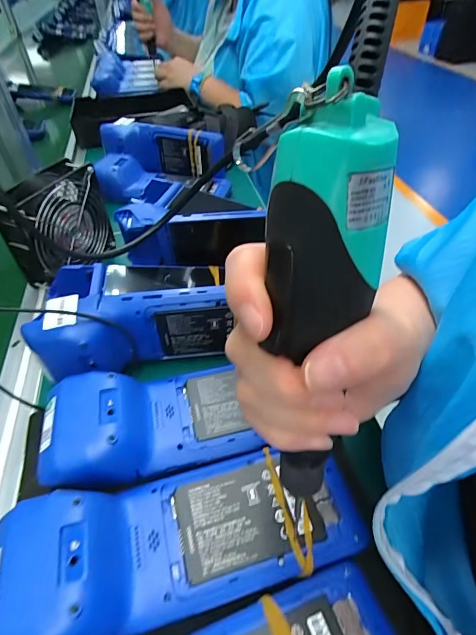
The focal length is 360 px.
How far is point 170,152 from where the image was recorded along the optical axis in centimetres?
60.3

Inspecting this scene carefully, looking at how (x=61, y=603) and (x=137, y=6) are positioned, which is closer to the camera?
(x=61, y=603)

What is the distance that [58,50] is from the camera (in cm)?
144.7

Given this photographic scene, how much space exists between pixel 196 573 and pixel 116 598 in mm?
46

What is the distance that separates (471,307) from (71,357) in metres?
0.29

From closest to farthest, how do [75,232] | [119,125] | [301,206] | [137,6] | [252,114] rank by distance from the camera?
[301,206]
[75,232]
[119,125]
[252,114]
[137,6]

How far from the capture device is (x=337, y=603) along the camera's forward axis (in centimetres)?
21.5

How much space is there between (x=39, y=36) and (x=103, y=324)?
5.470ft

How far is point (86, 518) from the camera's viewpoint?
21.7 centimetres

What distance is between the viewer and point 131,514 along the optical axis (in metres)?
0.24

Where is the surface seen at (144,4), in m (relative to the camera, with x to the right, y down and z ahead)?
(-0.213, -0.715, 0.829)

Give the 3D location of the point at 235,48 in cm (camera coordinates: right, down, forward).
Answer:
(-0.6, -59.5, 80.5)

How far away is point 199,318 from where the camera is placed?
32.7 cm

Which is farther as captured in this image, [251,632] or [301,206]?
[251,632]

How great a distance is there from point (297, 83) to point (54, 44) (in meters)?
1.21

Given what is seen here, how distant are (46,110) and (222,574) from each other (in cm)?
112.3

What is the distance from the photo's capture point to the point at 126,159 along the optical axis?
583 mm

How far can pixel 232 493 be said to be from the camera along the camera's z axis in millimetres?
252

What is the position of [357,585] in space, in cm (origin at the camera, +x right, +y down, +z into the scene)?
(7.3, 16.3, 22.1)

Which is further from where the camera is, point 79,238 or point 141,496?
point 79,238

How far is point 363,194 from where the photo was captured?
0.11 meters

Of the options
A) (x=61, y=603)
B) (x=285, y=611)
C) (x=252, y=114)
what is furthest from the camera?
(x=252, y=114)
